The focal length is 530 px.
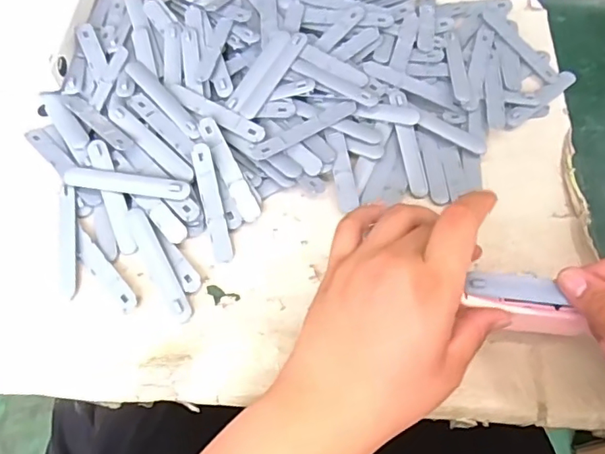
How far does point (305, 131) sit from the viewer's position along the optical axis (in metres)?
0.42

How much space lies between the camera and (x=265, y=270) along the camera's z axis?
386mm

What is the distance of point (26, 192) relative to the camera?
0.40 meters

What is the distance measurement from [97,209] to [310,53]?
0.21 meters

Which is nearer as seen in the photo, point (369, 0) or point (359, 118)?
point (359, 118)

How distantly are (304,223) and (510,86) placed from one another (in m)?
0.22

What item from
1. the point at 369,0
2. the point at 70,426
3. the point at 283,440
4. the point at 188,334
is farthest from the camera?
the point at 70,426

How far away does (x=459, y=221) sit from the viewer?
0.27m

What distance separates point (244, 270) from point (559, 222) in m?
0.24

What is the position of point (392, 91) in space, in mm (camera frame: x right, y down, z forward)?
(75, -113, 442)

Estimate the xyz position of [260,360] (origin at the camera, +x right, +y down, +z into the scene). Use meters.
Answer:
(-0.028, 0.091, 0.357)

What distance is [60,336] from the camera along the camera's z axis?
1.168ft

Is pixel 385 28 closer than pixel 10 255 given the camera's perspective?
No

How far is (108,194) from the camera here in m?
0.40

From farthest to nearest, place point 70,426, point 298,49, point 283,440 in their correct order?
point 70,426, point 298,49, point 283,440

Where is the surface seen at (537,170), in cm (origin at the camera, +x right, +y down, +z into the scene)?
(19.2, -4.6, 42.9)

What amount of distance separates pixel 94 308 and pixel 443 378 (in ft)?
0.77

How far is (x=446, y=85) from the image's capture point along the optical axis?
45.4 cm

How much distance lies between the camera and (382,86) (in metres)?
0.44

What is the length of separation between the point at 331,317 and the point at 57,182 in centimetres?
24.8

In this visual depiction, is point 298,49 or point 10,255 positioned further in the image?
point 298,49

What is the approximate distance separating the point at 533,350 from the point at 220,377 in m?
0.21

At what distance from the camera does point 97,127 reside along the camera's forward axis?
1.385 feet
